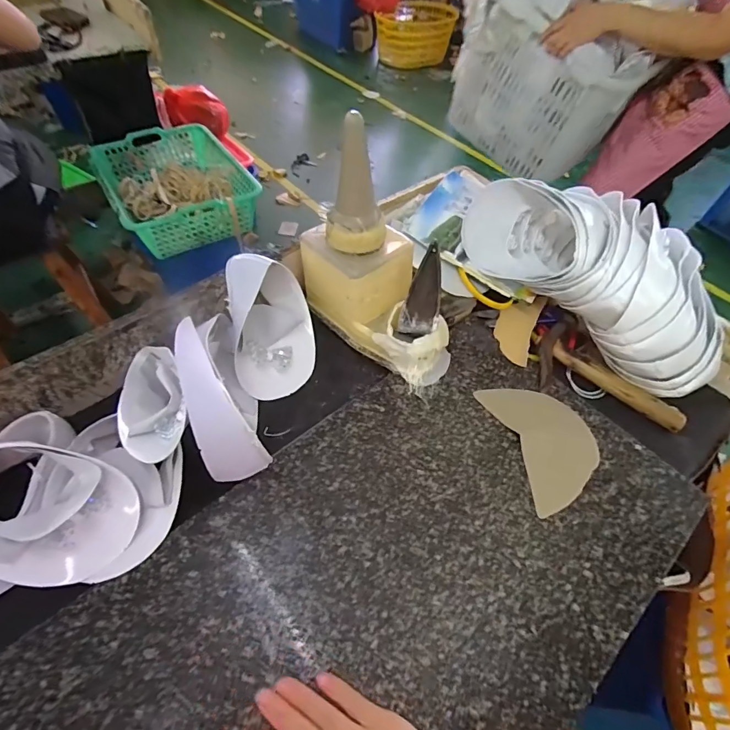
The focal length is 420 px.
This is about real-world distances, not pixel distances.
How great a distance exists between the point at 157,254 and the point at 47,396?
2.228 ft

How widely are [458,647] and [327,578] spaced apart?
0.129m

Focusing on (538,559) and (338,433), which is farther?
(338,433)

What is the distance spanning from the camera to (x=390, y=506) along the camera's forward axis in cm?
44.0

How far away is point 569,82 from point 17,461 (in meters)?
1.202

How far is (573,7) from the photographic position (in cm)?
88.6

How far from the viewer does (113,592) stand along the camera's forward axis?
380 millimetres

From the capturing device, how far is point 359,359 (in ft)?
1.875

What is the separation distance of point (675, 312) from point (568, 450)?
7.33 inches

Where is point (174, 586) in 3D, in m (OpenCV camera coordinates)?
(-0.174, 0.202, 0.386)

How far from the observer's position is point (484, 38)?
40.29 inches

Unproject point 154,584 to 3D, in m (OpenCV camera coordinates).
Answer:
(-0.192, 0.202, 0.387)

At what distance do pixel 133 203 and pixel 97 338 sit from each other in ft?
2.765

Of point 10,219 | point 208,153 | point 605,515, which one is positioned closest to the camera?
point 605,515

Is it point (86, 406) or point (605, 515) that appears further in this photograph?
point (86, 406)

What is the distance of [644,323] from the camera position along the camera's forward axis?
0.469m

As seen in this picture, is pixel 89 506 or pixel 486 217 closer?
pixel 89 506

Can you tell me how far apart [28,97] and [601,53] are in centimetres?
225.6

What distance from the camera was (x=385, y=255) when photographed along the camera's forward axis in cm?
50.3

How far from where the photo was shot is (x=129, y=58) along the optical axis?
1065 mm

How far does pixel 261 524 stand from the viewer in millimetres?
424

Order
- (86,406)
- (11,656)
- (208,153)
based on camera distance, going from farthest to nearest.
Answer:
(208,153) → (86,406) → (11,656)

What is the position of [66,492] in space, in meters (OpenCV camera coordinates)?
(-0.288, 0.123, 0.407)
